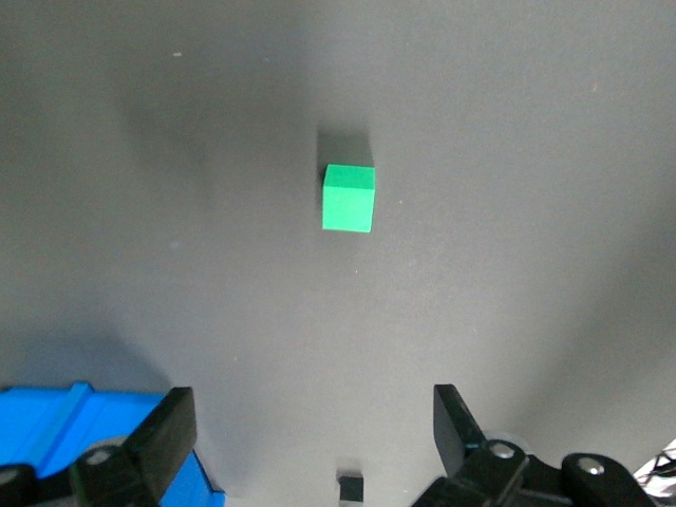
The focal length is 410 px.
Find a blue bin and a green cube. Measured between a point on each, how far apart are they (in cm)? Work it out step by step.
Blue bin: pixel (50, 427), depth ≈ 45.7 cm
Green cube: pixel (349, 184), depth ≈ 27.7 cm
Difference in the image plane ≈ 41.1 cm
Depth difference = 45.7 − 27.7 = 18.0 cm
Distance = √(difference in the image plane² + depth difference²) = √(41.1² + 18.0²) = 44.9 cm
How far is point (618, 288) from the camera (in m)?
0.35
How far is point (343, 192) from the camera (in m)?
0.28
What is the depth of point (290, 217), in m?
0.33
